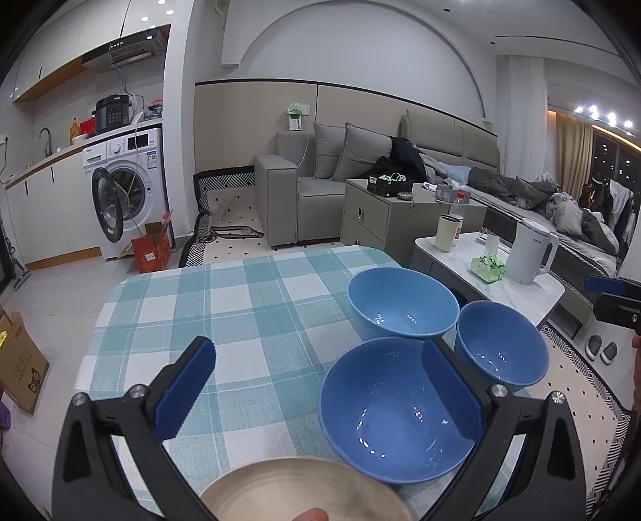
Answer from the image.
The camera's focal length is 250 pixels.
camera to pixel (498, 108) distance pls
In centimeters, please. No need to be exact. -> 219 centimeters
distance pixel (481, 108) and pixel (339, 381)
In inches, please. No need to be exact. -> 145 inches
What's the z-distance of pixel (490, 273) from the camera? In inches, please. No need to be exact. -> 27 inches
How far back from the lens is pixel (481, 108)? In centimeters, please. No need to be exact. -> 222 centimeters
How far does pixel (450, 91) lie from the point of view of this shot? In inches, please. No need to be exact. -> 80 inches
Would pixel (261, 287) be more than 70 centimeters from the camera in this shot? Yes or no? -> no
